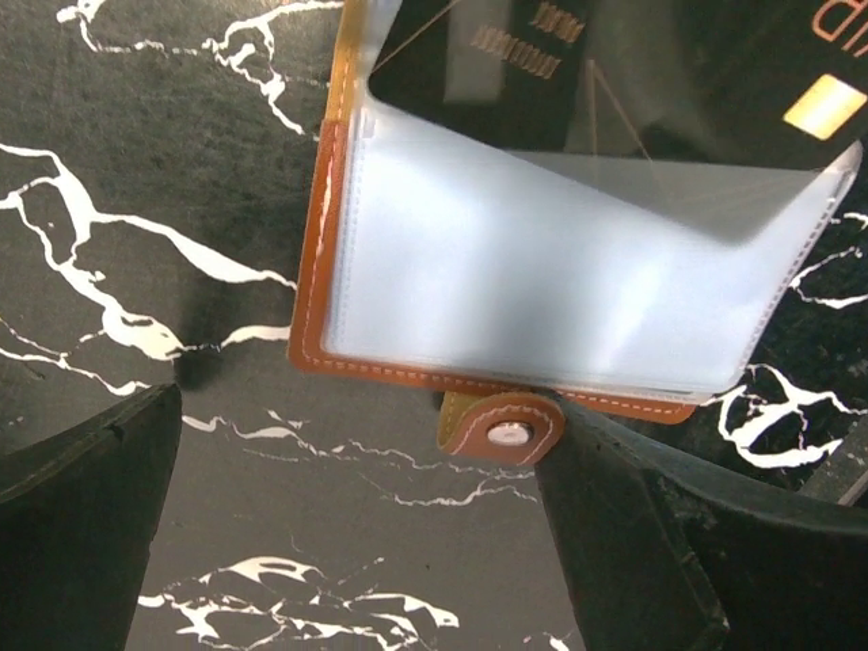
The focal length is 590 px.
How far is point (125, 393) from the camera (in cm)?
15.6
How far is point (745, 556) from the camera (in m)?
0.067
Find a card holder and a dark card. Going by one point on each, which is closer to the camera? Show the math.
Card holder: at (575, 274), depth ≈ 12.6 cm
Dark card: at (479, 57), depth ≈ 10.4 cm
Depths: 10.4 < 12.6
Closer to the camera: dark card
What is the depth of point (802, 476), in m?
0.161
